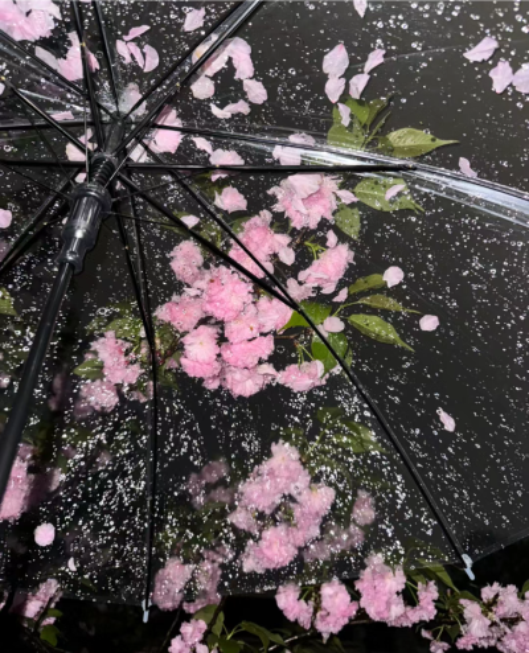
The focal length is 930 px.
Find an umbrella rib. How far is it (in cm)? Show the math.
Location: (344, 365)
Opposite edges: (142, 143), (463, 559)
Span in pixels = √((463 - 142)² + (559 - 143)²) = 525 px
Physical span ≈ 49.6 cm
Distance from the camera = focal length · physical span / span in pixels = 930 · 49.6 / 525 = 87.9 cm
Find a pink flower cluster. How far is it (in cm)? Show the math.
Location: (233, 319)
Opposite edges: (192, 242), (255, 391)
Span in pixels = √((255 - 192)² + (391 - 242)²) = 162 px
Physical span ≈ 15.2 cm
Distance from the camera = focal length · physical span / span in pixels = 930 · 15.2 / 162 = 87.3 cm
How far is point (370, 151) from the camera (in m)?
0.808
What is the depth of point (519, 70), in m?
0.768
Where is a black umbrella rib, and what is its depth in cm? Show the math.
Location: (152, 349)
Opposite edges: (132, 206), (148, 599)
Span in pixels = √((148 - 132)² + (599 - 206)²) = 393 px
Physical span ≈ 37.2 cm
Distance from the camera = focal length · physical span / span in pixels = 930 · 37.2 / 393 = 88.0 cm
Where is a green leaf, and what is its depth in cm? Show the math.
Location: (411, 143)
Opposite edges: (380, 143), (458, 142)
Span in pixels = √((458 - 380)² + (143 - 142)²) = 78 px
Physical span ≈ 6.7 cm
Distance from the camera = focal length · physical span / span in pixels = 930 · 6.7 / 78 = 79.9 cm
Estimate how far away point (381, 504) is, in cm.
90.1
